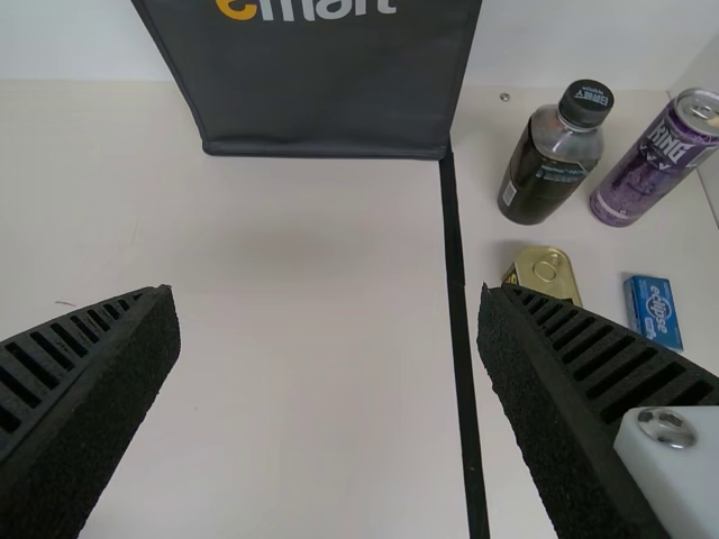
[INFO] est. distance the spot at (x=546, y=96) to the little blue box seen at (x=655, y=312): 12.6 in
[INFO] front-most of the spot at (x=546, y=96), the dark bottle seen at (x=549, y=163): The dark bottle seen at (x=549, y=163)
[INFO] the little blue box seen at (x=655, y=312) camera distance: 17.4 in
[INFO] the spot at (x=329, y=110) camera depth: 18.7 in
[INFO] the spot at (x=329, y=110) / the dark bottle seen at (x=549, y=163) distance: 9.1 in
[INFO] the purple can seen at (x=657, y=156) depth estimate: 15.9 in
